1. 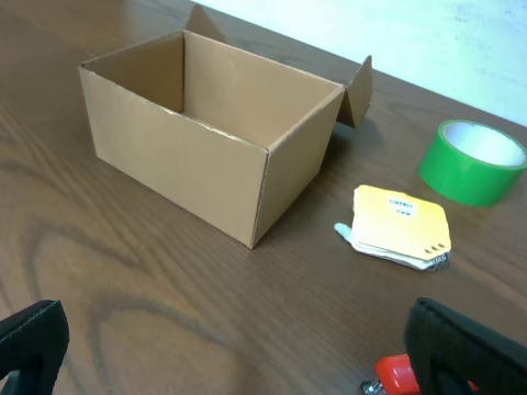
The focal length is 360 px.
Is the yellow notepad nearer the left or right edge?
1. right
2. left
1. right
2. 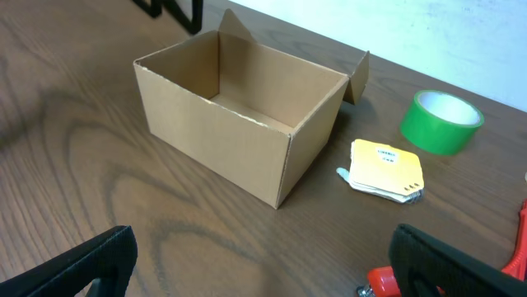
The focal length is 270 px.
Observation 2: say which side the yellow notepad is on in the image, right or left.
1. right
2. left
1. right
